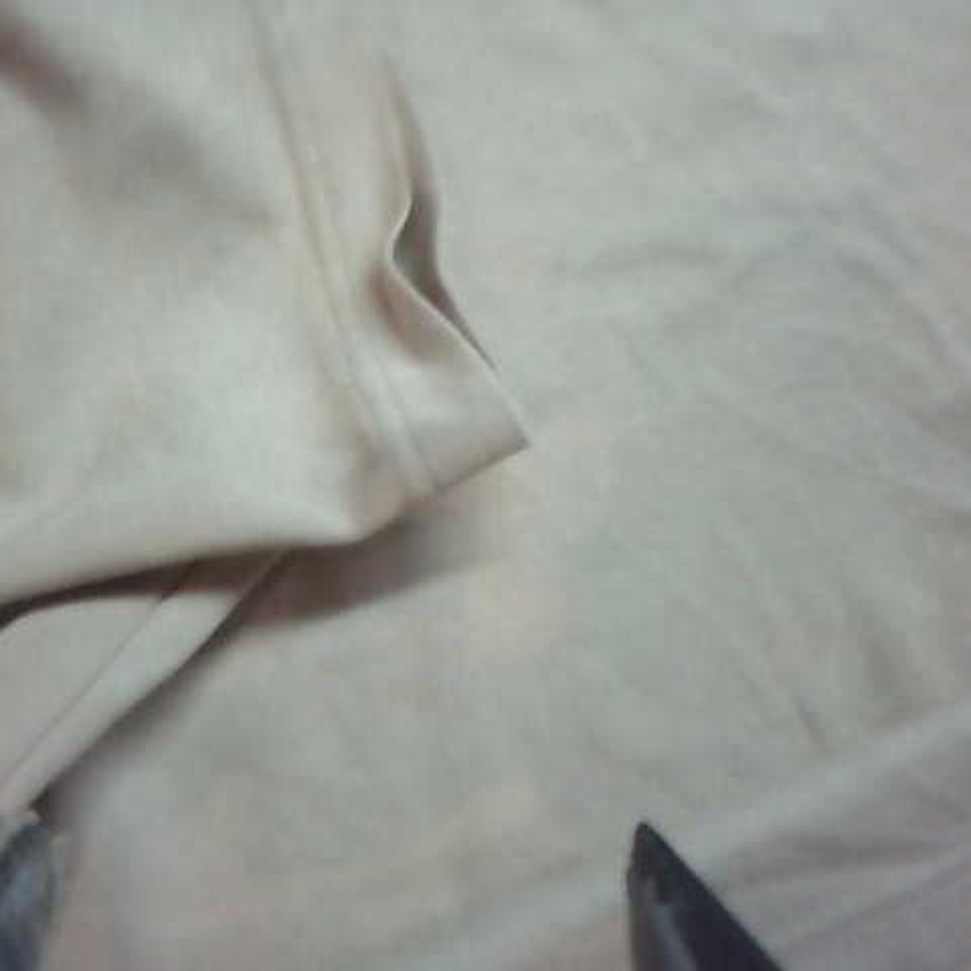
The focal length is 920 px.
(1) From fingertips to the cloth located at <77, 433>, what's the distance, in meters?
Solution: 0.115
